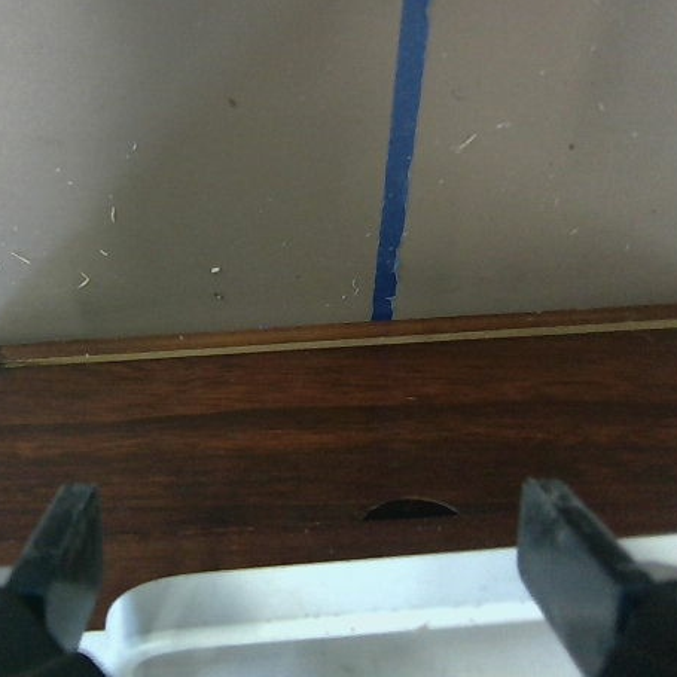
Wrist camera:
the white bar handle at [365, 619] relative offset (hand frame) ... 0.8 inches right, 2.3 inches down, 1.4 inches forward
